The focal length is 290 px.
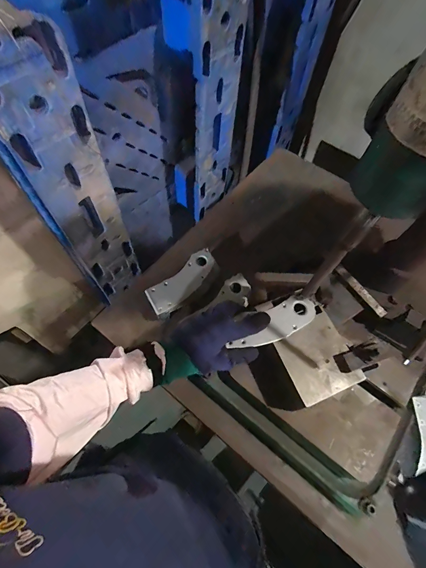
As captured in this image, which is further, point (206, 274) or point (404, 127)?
point (206, 274)

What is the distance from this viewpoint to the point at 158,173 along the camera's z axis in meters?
0.926

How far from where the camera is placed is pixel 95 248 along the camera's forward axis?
2.462ft

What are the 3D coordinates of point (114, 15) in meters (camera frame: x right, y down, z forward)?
(-0.187, -0.509, 0.554)

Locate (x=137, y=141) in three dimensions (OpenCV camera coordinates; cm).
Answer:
(-20.0, -37.8, 77.2)

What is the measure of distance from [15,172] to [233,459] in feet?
3.860

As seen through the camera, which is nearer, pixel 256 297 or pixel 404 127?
pixel 404 127

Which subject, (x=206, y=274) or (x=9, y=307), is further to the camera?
(x=9, y=307)

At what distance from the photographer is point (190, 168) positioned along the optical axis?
1.004 meters

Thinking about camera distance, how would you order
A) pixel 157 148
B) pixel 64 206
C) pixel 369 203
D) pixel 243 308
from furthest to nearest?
pixel 157 148, pixel 64 206, pixel 243 308, pixel 369 203

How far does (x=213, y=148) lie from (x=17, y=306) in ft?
2.473

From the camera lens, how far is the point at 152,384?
0.432m

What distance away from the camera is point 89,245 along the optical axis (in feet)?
2.384

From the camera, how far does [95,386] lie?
1.224 feet

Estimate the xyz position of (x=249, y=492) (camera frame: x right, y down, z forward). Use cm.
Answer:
(13.7, 79.3, 110.9)

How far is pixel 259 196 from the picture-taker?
2.732ft

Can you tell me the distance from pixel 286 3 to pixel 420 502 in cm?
109.1

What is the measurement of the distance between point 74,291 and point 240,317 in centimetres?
81.6

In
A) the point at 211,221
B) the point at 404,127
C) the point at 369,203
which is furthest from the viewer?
the point at 211,221

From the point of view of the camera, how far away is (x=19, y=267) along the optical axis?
2.694 ft

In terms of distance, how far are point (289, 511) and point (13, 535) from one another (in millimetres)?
1120

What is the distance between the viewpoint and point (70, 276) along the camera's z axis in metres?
1.018

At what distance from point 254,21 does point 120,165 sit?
512mm
